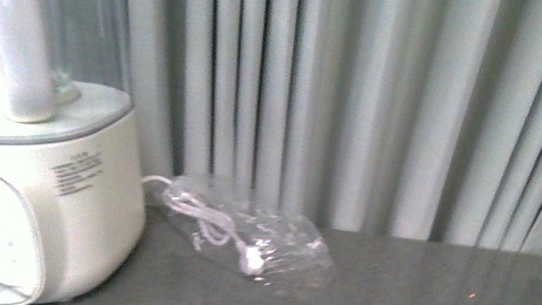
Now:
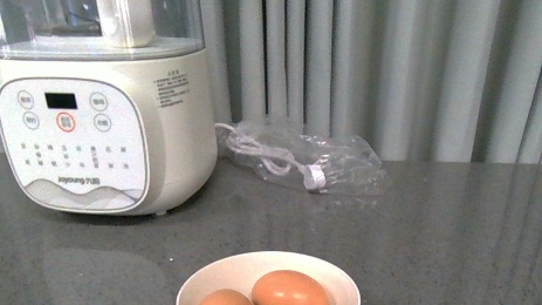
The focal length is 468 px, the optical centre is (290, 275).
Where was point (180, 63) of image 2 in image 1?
[90, 143]
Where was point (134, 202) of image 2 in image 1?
[23, 299]
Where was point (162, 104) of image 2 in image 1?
[62, 193]
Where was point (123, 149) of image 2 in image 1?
[10, 244]
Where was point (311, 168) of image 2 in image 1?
[249, 251]
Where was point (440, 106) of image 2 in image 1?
[401, 179]
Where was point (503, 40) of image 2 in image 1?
[474, 121]
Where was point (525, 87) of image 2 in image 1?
[491, 173]
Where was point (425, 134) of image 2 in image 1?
[383, 205]
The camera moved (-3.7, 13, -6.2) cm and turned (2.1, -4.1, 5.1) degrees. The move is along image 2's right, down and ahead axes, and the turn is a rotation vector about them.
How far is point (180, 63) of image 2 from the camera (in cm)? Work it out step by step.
In image 1: (90, 143)
Lens distortion: small
With the camera's turn undone = (90, 143) rotated by (-2.1, 4.1, -5.1) degrees = (120, 181)
Parallax in y = 181 - 63 = 118 px
Pixels from centre = 181 - 275 = -94 px
Depth = (focal length · move down - pixels from centre · move ahead) / parallax = (468 · 13 - (-94) · (-6.2)) / 118 = (6084 - 582.8) / 118 = 5501.2 / 118 = 46.6 cm
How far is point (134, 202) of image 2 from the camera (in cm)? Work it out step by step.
In image 1: (23, 299)
Lens distortion: small
With the camera's turn undone = (23, 299) rotated by (-2.1, 4.1, -5.1) degrees = (69, 336)
Parallax in y = 336 - 202 = 134 px
Pixels from centre = 336 - 275 = 61 px
Depth = (focal length · move down - pixels from centre · move ahead) / parallax = (468 · 13 - 61 · (-6.2)) / 134 = (6084 - (-378.2)) / 134 = 6462.2 / 134 = 48.2 cm
